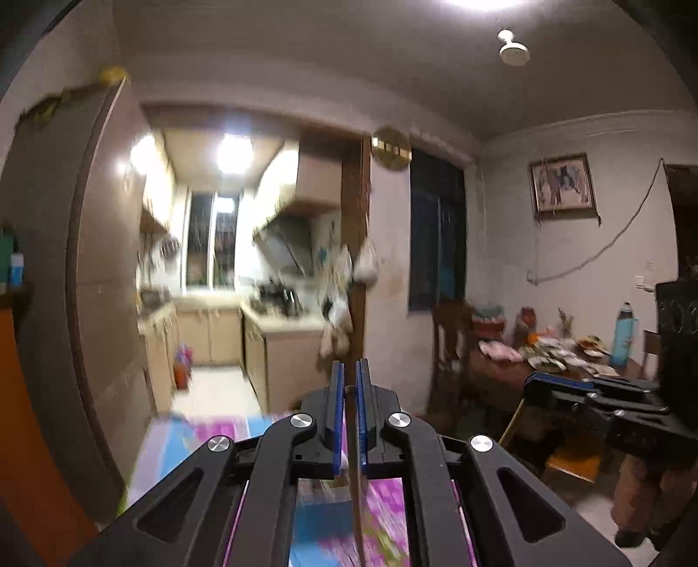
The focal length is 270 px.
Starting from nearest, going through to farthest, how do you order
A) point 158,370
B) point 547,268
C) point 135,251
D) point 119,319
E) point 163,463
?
point 163,463
point 119,319
point 135,251
point 158,370
point 547,268

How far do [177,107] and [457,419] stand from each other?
2734 mm

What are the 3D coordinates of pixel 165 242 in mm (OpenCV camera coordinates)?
(-2295, -682, 2762)

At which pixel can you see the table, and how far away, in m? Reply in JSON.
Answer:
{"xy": [320, 526], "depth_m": 0.295}

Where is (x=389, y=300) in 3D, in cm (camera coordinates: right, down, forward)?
(27.7, 2.5, 179.3)

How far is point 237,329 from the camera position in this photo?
9.591 feet

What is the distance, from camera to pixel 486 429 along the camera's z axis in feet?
5.496

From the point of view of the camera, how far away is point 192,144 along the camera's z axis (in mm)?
1905

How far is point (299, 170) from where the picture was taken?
1700 mm

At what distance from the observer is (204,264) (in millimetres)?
3191

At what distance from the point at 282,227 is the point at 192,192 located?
180.2cm

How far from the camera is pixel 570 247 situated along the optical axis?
1536 millimetres

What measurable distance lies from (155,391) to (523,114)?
3.497m

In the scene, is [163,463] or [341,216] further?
[341,216]

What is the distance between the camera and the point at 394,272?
1.794 meters

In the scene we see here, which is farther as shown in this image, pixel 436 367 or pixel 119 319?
pixel 436 367

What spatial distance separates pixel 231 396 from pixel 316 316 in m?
1.137

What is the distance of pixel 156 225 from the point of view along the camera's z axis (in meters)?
2.284
